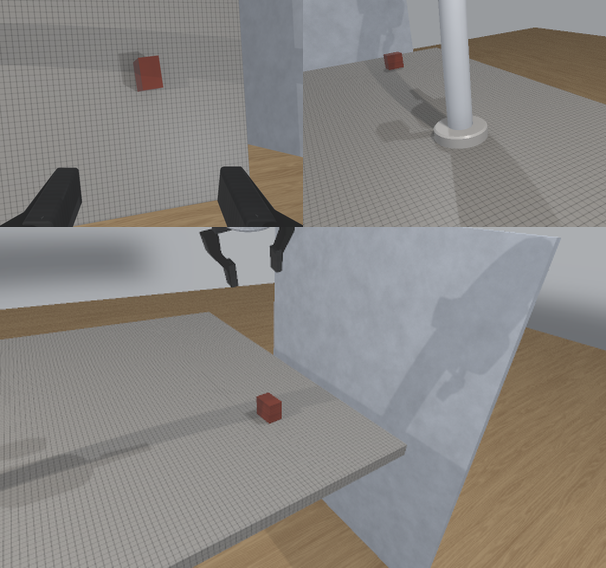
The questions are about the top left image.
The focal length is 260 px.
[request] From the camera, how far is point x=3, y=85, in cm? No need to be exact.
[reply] approximately 40 centimeters
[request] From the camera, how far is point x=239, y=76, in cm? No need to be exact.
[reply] approximately 49 centimeters
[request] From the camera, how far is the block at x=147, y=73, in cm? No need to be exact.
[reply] approximately 40 centimeters
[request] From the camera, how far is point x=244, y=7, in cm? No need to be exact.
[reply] approximately 100 centimeters
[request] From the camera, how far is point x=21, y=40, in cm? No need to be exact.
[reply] approximately 40 centimeters
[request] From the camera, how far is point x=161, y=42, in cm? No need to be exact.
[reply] approximately 45 centimeters
